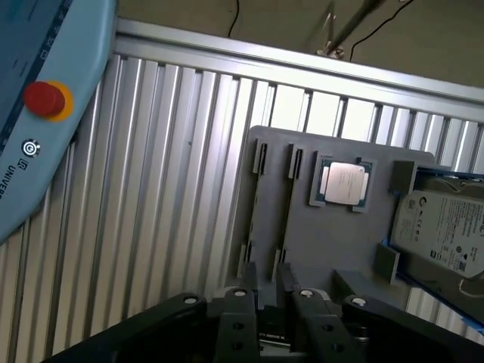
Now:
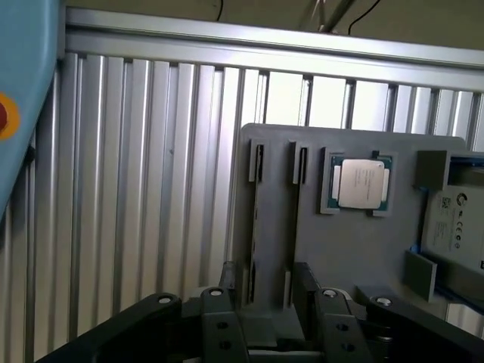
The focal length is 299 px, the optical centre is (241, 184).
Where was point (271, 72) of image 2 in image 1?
[279, 85]
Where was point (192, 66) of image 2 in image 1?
[214, 74]
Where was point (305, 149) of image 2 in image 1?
[301, 150]
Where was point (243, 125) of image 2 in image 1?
[251, 126]
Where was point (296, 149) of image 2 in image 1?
[293, 150]
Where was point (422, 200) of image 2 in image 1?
[394, 201]
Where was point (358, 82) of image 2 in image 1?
[350, 99]
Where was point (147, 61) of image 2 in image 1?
[177, 67]
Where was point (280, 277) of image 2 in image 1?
[272, 255]
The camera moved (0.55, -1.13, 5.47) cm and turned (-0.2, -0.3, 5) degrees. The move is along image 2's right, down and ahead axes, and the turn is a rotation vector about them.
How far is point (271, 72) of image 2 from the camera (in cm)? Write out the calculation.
In image 1: (279, 85)
Lens distortion: small
Corrected for the turn = (279, 85) rotated by (0.2, 0.3, -5) degrees = (272, 81)
Disparity in y = 81 − 72 = 9 px, too small to triangulate
Estimated depth ≈ 26.6 cm
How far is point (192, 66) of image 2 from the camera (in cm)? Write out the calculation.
In image 1: (214, 74)
Lens distortion: small
Corrected for the turn = (214, 74) rotated by (0.2, 0.3, -5) degrees = (206, 76)
Disparity in x = 206 − 192 = 14 px
Pixels from centre = 206 − 241 = -35 px
Depth = (focal length × move right − pixels from centre × move ahead) ÷ disparity = (299 × 0.55 − (-35) × 5.47) ÷ 14 = (164.45 − (-191.45)) ÷ 14 = 355.9 ÷ 14 = 25.4 cm
